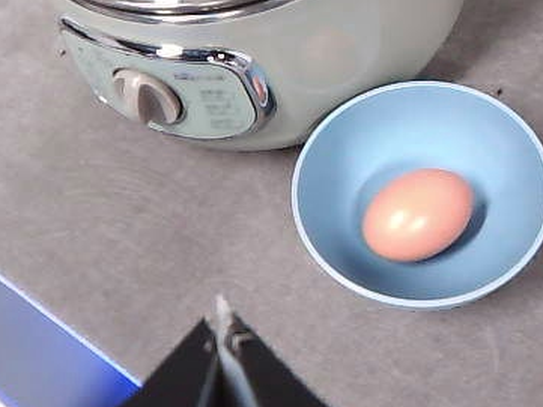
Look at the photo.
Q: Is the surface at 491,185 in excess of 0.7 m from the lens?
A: No
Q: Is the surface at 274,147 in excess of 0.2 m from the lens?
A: Yes
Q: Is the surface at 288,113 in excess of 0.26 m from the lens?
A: Yes
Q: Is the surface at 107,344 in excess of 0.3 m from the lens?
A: Yes
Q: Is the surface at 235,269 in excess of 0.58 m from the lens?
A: No
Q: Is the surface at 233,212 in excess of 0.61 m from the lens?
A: No
